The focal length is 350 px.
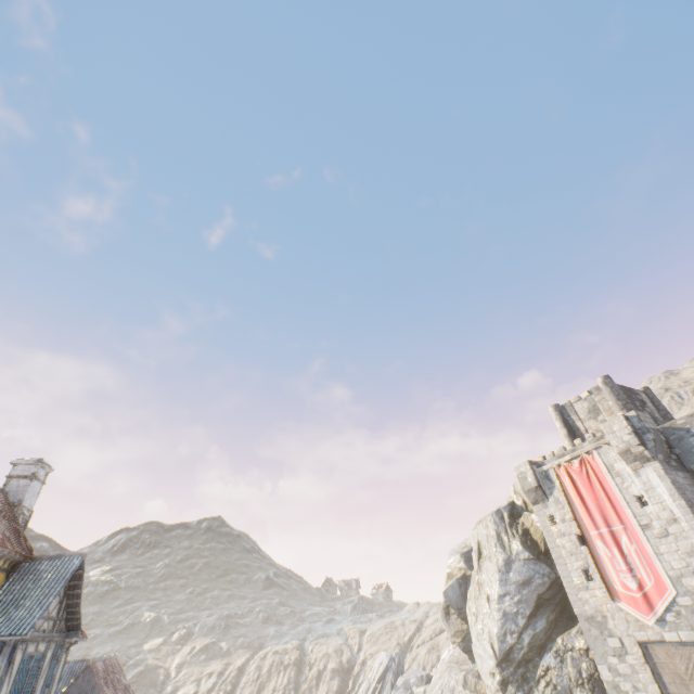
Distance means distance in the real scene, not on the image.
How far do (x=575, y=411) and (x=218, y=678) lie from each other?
64.4 m

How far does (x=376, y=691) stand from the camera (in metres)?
38.1

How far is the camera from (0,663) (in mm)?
12547

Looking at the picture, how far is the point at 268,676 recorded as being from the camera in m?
52.1

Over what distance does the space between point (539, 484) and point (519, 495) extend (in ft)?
23.6

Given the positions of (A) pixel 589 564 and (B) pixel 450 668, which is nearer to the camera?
(A) pixel 589 564

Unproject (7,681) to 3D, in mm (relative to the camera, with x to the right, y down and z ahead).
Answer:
(-12437, 12239, 12695)

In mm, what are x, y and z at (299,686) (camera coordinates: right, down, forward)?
(-6873, 49535, 50562)

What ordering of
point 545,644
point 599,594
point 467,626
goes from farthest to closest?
point 467,626 > point 545,644 > point 599,594

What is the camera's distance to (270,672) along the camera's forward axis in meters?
52.7

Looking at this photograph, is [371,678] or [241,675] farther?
[241,675]

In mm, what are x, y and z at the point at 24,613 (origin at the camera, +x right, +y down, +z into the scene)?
(-12718, 10495, 13680)

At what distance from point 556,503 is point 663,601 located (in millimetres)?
6811

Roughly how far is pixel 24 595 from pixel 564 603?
103 feet

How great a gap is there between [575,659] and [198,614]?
3266 inches

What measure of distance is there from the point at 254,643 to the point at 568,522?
67413mm

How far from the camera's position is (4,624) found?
520 inches

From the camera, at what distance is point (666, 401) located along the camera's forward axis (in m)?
67.2

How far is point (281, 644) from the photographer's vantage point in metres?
62.2

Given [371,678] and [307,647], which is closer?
[371,678]

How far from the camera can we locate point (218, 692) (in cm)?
4966

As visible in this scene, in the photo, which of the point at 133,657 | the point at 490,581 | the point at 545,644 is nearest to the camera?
the point at 545,644

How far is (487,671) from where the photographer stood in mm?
26188
